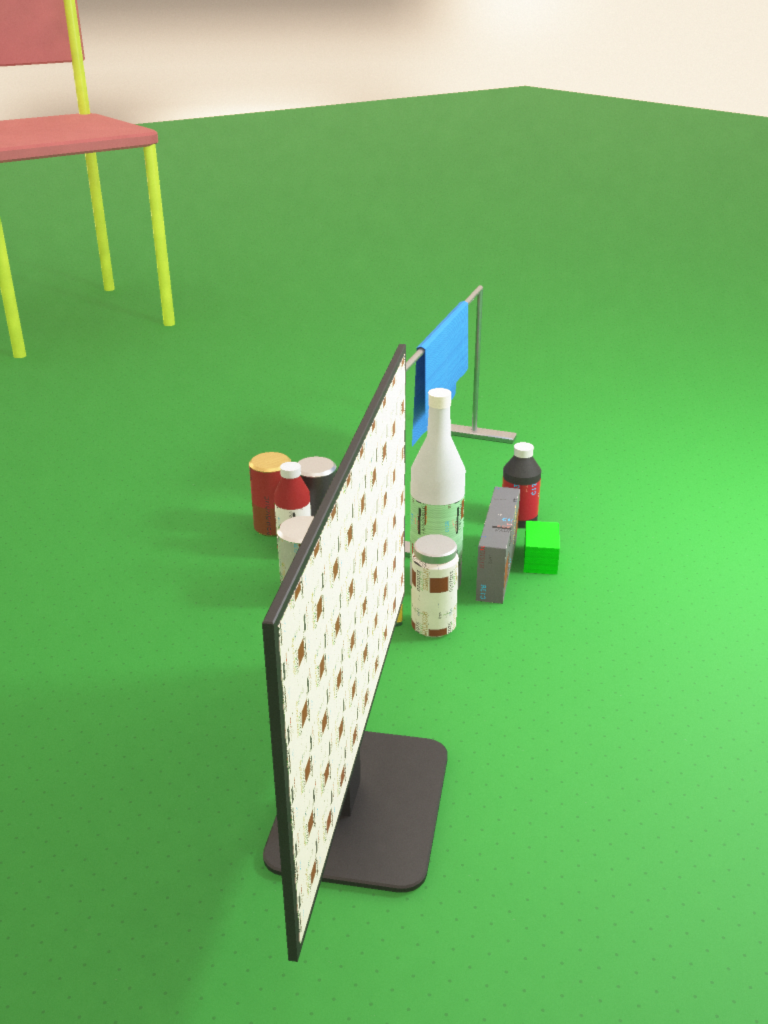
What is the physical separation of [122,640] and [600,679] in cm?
64.0

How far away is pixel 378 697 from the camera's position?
1.26 m

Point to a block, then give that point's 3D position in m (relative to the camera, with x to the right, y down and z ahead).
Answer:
[541, 547], at (0.233, 0.052, 1.486)

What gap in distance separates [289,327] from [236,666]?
1368mm

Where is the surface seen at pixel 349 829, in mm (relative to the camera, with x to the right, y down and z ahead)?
(-36, 334, 1057)

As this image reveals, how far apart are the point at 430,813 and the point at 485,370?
1.34 meters

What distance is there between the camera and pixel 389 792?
43.43 inches

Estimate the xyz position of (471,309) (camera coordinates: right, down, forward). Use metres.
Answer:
(0.229, -0.530, 2.631)

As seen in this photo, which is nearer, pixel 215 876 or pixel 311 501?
pixel 215 876

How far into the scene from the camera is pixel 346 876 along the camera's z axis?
3.290ft

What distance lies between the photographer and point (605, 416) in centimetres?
201.9

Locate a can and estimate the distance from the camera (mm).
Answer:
(265, 490), 1565 mm

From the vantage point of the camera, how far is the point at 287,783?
73.1cm

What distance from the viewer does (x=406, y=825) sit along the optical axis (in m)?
1.06

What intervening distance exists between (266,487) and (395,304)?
4.073 feet

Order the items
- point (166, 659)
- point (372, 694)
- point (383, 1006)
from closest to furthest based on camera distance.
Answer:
point (383, 1006) → point (372, 694) → point (166, 659)

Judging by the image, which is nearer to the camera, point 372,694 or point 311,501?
point 372,694

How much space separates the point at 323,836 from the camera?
88.0cm

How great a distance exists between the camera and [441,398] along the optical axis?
1333 mm
